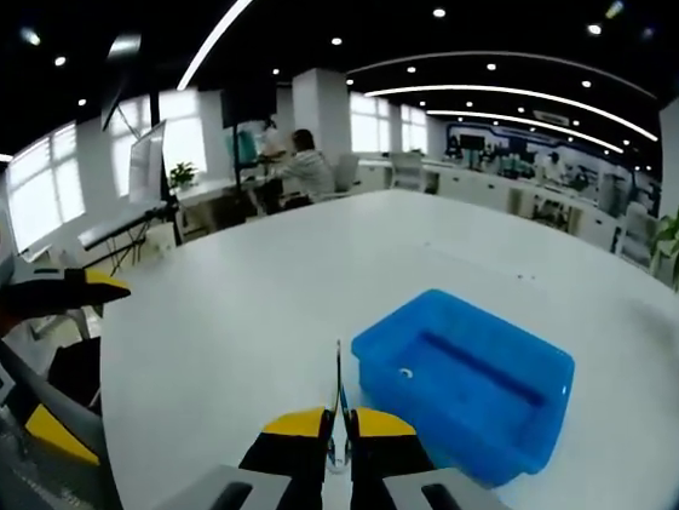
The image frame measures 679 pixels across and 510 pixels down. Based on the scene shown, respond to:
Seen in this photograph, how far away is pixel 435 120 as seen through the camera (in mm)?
5602

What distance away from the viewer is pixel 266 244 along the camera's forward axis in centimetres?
53.6

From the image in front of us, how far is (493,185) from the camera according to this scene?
84.10 inches

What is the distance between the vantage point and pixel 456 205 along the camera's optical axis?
869 millimetres

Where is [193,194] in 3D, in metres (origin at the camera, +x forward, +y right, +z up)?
(1.855, -1.211, 0.538)

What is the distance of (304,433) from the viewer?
0.070 meters

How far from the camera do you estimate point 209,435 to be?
148 mm

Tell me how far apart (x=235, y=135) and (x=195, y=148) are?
2874 mm

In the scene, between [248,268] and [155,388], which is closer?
[155,388]

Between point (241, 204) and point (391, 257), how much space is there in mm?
1707

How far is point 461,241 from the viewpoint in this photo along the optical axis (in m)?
0.519

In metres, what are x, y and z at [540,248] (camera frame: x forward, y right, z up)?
(0.493, 0.496, 0.032)

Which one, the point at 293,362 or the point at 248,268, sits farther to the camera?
the point at 248,268

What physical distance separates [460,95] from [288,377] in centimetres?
650.3

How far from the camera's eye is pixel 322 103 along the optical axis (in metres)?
3.610

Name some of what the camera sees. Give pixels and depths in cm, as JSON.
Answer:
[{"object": "blue container", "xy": [467, 380], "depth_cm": 19.1}]

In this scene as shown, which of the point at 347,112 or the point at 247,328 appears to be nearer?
the point at 247,328

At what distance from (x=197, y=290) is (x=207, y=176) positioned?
436.2cm
